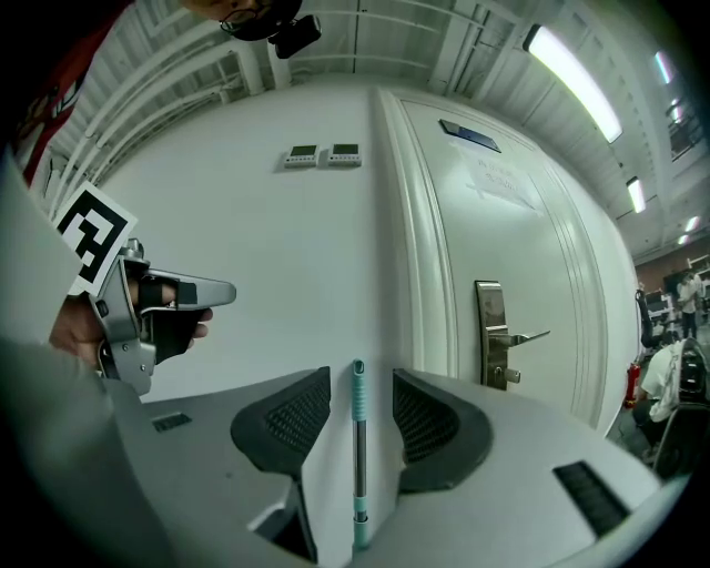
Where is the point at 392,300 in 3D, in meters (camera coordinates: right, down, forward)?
(0.060, 0.026, 0.299)

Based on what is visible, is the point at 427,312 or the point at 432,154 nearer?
the point at 427,312

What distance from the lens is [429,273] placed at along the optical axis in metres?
0.308

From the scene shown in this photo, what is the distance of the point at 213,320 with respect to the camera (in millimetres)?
259

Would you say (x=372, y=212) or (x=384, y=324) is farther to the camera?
(x=372, y=212)

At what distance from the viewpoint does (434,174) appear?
0.393 meters

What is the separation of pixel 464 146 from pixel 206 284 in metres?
0.810

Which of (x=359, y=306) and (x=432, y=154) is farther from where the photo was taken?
(x=432, y=154)

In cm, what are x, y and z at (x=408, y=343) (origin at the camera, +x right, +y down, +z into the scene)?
(8.5, 9.9, 27.3)

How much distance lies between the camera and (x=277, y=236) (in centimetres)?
31.0

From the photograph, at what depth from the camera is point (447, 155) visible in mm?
425

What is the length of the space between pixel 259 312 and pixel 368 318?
0.197 metres

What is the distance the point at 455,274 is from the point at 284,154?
1.727 feet

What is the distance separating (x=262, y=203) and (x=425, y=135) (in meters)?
0.567

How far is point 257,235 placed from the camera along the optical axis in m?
0.307

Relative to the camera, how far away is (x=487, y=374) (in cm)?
27.9

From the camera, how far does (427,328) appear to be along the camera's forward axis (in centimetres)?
27.4

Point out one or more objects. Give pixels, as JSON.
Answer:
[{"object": "mop handle", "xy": [359, 443]}]
